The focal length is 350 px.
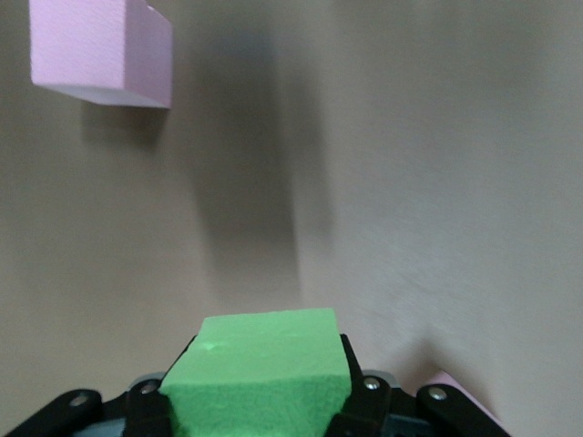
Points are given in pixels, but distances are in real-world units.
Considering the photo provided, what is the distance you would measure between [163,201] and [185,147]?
46mm

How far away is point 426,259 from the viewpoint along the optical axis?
261 mm

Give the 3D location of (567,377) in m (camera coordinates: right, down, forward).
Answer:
(0.203, 0.117, 0.260)

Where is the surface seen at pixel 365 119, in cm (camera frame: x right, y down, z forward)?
(5.2, -7.2, 25.3)

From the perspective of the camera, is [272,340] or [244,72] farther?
[244,72]

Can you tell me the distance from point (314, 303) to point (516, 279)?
15.0cm

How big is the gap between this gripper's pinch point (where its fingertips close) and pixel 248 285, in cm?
11.8

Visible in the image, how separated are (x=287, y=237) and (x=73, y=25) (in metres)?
0.189

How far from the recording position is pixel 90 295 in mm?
295

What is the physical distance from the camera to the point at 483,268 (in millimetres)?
257

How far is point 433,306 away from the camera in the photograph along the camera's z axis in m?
0.265

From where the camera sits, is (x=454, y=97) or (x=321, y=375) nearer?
(x=321, y=375)

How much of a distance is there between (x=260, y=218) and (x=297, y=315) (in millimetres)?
121

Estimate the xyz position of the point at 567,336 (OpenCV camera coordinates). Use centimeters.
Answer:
(20.1, 8.6, 25.6)

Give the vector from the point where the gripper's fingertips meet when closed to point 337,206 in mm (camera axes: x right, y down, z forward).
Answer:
(43, -70, 100)

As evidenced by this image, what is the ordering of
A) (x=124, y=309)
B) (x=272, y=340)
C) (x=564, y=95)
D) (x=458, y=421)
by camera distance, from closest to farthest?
(x=458, y=421) → (x=272, y=340) → (x=564, y=95) → (x=124, y=309)

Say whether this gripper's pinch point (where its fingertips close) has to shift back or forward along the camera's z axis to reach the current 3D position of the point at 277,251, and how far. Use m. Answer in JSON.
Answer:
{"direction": "forward", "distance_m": 0.109}

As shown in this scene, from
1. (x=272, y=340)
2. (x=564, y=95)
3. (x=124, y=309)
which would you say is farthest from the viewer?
(x=124, y=309)

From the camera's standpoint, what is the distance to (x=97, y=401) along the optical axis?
0.343ft

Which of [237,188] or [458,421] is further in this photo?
[237,188]

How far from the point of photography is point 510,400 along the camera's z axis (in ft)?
0.875

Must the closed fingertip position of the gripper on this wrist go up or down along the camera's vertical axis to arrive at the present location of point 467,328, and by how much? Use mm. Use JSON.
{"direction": "down", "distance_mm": 22}

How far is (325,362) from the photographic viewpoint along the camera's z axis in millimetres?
115

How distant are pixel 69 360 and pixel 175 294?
0.388 ft

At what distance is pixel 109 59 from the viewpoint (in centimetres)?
20.4

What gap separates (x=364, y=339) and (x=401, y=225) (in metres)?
0.093

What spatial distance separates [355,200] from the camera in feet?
0.857
